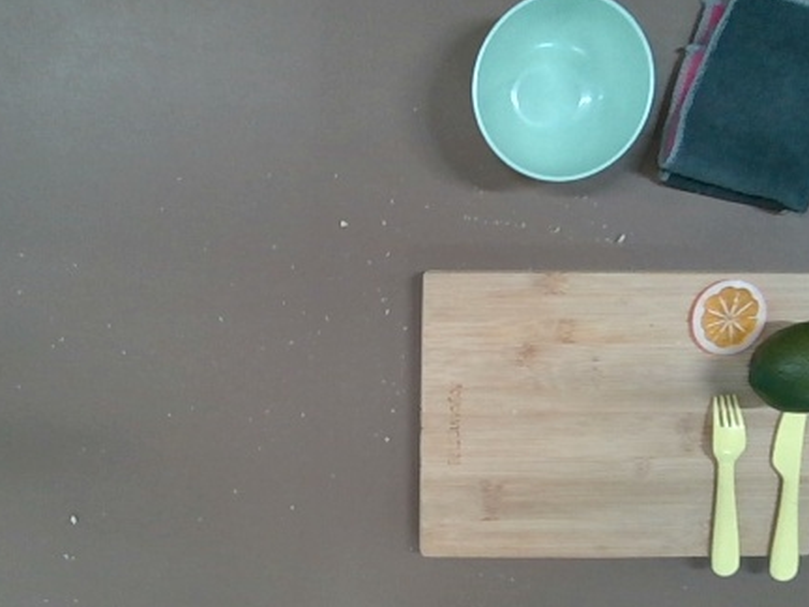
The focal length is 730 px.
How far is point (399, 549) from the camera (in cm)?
61.7
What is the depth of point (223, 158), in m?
0.54
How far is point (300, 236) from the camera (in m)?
0.55
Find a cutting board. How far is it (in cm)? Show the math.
Location: (570, 384)
Endpoints: (422, 414), (778, 414)
Size in pixels = 778 - 422 = 356 px
Physical size ~ 28.1 cm
Depth = focal length * physical size / size in pixels = 730 * 28.1 / 356 = 57.6 cm
